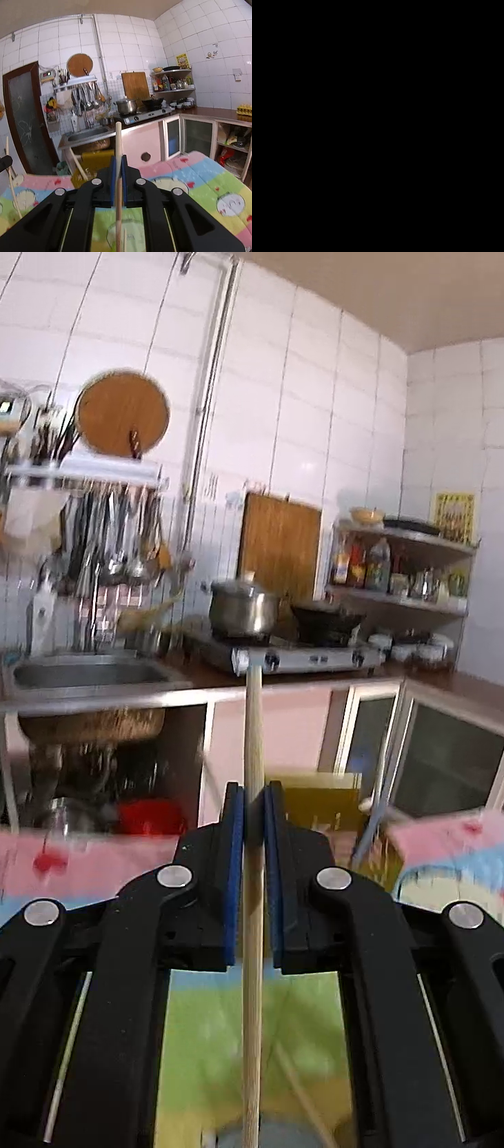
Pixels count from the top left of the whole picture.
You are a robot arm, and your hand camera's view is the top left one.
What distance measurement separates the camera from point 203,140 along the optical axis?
1.264 meters

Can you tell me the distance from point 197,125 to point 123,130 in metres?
0.925

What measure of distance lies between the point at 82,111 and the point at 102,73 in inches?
24.90

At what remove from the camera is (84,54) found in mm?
1413

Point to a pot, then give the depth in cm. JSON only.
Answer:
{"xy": [126, 105], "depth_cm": 138.9}

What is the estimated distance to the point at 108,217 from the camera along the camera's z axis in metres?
0.273

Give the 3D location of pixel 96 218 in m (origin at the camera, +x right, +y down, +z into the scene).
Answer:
(-0.081, 0.274, 0.269)

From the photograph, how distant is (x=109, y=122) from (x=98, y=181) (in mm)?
1521

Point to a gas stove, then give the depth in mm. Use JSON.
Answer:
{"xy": [148, 114], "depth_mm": 1395}

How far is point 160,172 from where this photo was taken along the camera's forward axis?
43.8 cm

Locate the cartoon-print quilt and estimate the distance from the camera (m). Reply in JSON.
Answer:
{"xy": [204, 174], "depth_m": 0.340}

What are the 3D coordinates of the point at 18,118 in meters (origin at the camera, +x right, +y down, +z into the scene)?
(-1.514, -0.112, 1.165)

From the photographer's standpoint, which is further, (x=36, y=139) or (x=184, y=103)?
(x=184, y=103)

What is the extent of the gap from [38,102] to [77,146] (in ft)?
2.912

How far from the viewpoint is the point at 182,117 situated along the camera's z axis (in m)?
1.484

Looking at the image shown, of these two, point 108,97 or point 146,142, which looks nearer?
point 146,142

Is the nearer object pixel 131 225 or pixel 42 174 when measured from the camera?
pixel 131 225

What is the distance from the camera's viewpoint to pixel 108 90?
5.371 ft

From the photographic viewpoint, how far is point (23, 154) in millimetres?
1243

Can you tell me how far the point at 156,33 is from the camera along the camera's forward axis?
1.902m

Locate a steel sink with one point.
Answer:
(86, 136)
